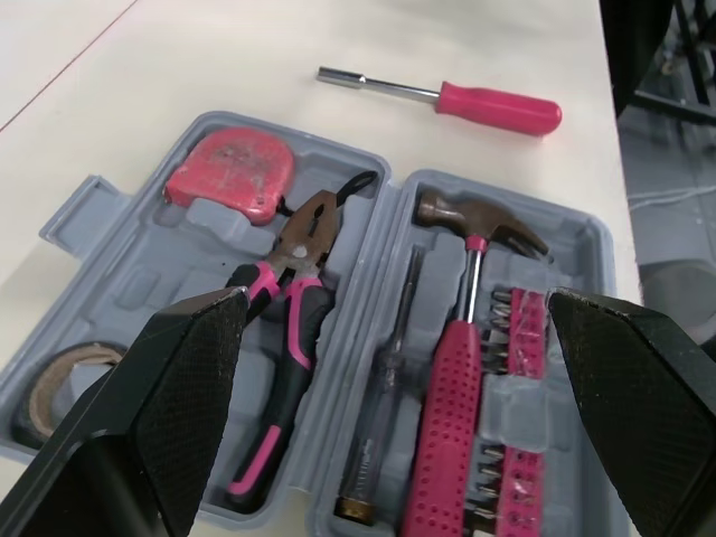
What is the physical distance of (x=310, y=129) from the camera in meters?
0.293

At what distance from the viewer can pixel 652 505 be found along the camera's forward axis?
66mm

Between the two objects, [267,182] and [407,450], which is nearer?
[407,450]

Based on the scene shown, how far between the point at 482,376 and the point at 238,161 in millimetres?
169

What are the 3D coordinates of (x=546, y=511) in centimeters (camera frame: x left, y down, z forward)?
(-7.6, 10.0, 17.7)

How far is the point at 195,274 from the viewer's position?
211 millimetres

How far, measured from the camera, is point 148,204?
22.4 cm

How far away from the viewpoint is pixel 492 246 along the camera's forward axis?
0.239m

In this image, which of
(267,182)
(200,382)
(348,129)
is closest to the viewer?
(200,382)

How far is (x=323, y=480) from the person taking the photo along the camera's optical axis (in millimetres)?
164

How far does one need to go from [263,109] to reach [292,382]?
199 mm

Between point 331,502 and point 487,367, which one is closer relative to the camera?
point 331,502

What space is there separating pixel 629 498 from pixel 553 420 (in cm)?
13.4

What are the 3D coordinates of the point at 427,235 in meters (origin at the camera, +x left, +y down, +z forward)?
(-0.037, -0.017, 0.239)

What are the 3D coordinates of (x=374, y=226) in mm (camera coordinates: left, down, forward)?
(-7, -21, 234)

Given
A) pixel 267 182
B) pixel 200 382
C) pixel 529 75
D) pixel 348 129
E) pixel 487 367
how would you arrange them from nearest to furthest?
1. pixel 200 382
2. pixel 487 367
3. pixel 267 182
4. pixel 348 129
5. pixel 529 75

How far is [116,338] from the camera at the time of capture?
192 millimetres

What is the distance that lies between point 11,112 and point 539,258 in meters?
0.338

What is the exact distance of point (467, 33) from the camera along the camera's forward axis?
1.262 ft

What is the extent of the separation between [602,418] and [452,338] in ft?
0.407

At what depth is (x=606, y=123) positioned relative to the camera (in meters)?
0.339

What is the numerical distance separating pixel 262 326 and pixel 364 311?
4.8 centimetres
